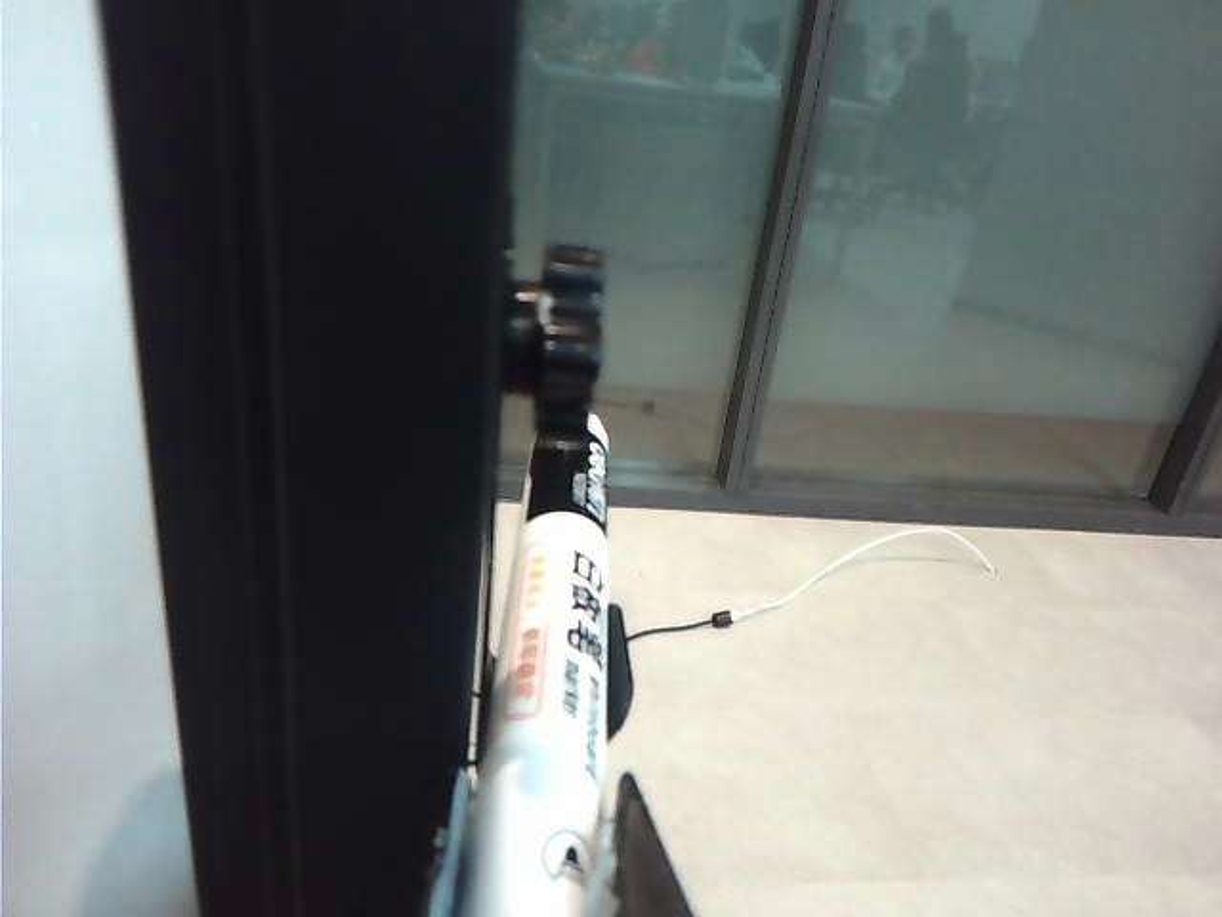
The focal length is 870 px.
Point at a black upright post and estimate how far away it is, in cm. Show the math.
Pixel: (327, 480)
Endpoints: (149, 458), (495, 458)
Apparent span = 495 - 149 = 346 px
Physical span: about 3.6 cm
Depth = focal length * physical span / apparent span = 870 * 3.6 / 346 = 9.1 cm
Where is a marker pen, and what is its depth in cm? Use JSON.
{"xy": [564, 633], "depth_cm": 12.0}
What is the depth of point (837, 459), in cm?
175.2
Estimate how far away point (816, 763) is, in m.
1.238
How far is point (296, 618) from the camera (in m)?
0.091
